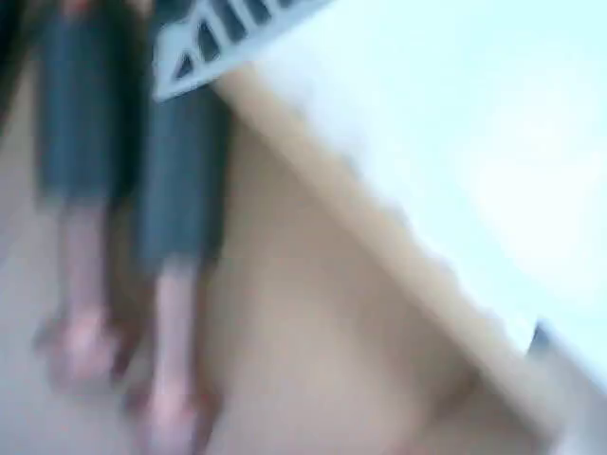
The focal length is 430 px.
Is the spot at <2, 342> less than 40 cm out from the lens?
1) No
2) Yes
Answer: 2
